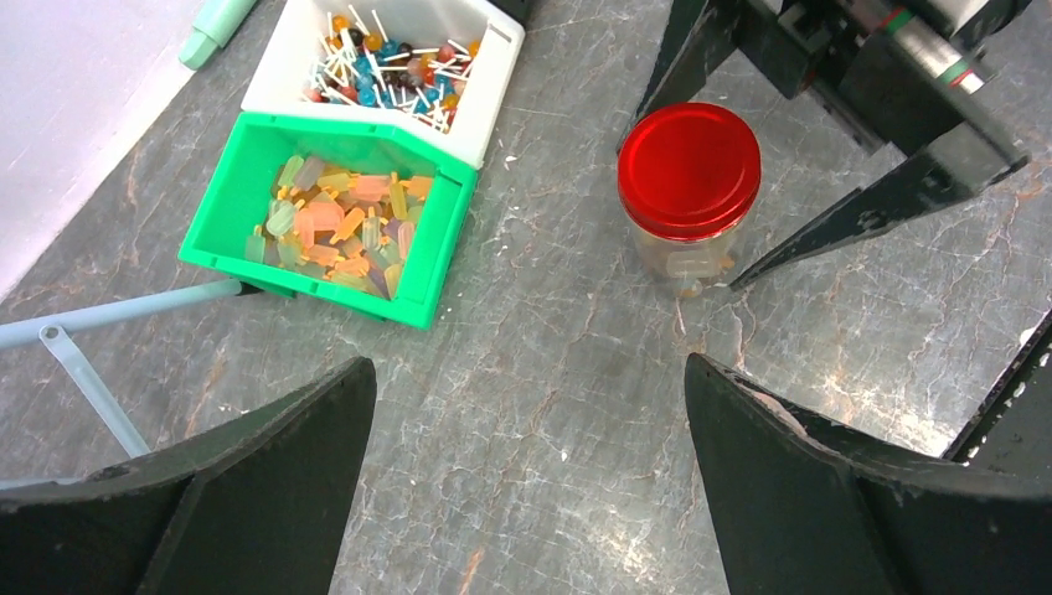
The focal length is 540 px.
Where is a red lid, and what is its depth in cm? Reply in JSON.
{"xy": [689, 161], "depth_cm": 24.0}
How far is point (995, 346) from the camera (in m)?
0.29
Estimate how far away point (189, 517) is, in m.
0.07
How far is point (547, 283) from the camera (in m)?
0.37
